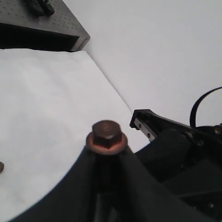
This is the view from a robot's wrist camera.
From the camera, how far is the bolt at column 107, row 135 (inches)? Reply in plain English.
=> The estimated depth of the bolt at column 107, row 135 from the camera is 3.9 in.
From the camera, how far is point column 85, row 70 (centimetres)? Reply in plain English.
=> The camera is separated from point column 85, row 70 by 84.9 cm.
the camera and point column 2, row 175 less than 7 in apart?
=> No
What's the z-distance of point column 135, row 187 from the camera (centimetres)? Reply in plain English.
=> The z-distance from the camera to point column 135, row 187 is 7.9 cm.
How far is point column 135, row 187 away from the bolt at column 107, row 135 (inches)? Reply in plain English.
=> The estimated distance from the bolt at column 107, row 135 to point column 135, row 187 is 1.1 in.
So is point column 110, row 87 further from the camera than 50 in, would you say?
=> No
